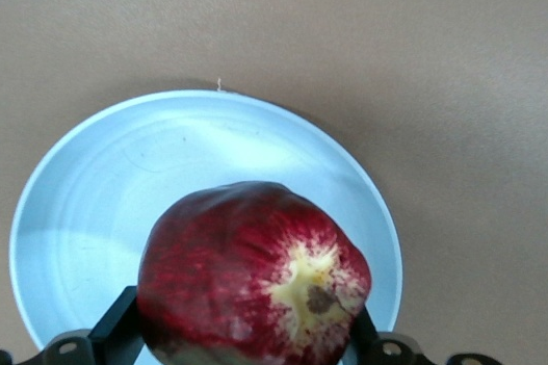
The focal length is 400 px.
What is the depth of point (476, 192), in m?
0.215
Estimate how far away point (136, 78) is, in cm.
20.2
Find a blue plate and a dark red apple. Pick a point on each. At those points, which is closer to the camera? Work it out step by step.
Blue plate: at (95, 196), depth ≈ 21.1 cm
Dark red apple: at (255, 285), depth ≈ 11.4 cm
Comparison: 11.4 < 21.1
Answer: dark red apple
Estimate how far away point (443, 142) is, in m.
0.208
